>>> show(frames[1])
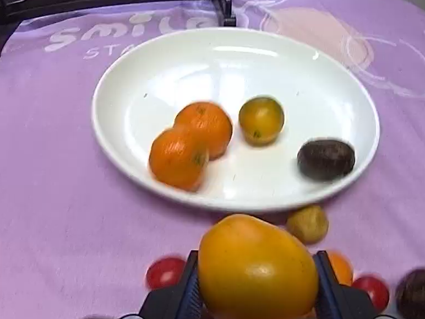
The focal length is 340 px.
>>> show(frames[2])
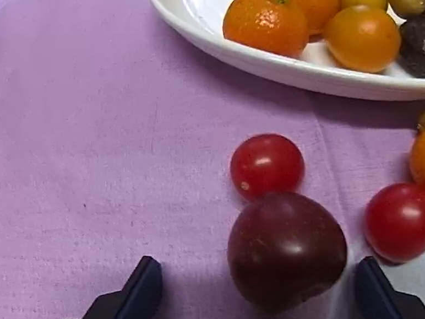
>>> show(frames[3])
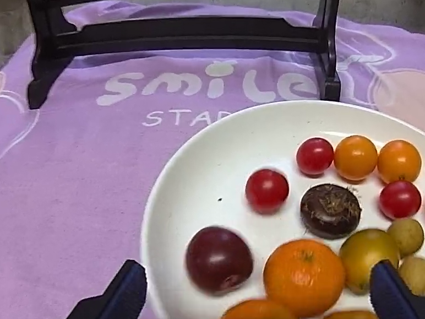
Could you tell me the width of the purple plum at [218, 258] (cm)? 3.7
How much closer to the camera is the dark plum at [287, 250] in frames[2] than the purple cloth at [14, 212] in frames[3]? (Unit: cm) 13.1
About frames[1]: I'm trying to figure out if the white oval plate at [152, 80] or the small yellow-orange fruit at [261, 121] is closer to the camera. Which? small yellow-orange fruit
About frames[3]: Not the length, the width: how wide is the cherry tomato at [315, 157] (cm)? 3.1
